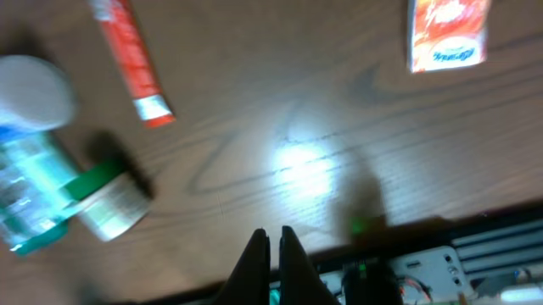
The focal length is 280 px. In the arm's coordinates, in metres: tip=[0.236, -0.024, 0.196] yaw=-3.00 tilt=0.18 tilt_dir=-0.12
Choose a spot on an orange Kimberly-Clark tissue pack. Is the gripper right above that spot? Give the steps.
Orange Kimberly-Clark tissue pack: pixel (447, 35)
Spot straight below the gripper: (304, 111)
Gap right in the picture ≈ 0.107 m
Gap up in the picture ≈ 0.074 m
Picture right, in the arm's axes = (cos(yaw), sin(yaw)) = (cos(-3.00), sin(-3.00)) = (-0.990, -0.141)
Picture up, in the arm's axes = (-sin(yaw), cos(yaw)) = (0.141, -0.990)
Move = gap right × picture right + gap up × picture up = 0.107 × (-0.990, -0.141) + 0.074 × (0.141, -0.990) = (-0.095, -0.088) m
New position = tip + move = (0.236, -0.024) + (-0.095, -0.088) = (0.141, -0.112) m
Length of the move = √((-0.095)² + (-0.088)²) = 0.129 m
Lined up (within 0.02 m)? 0.129 ≥ 0.02, so no
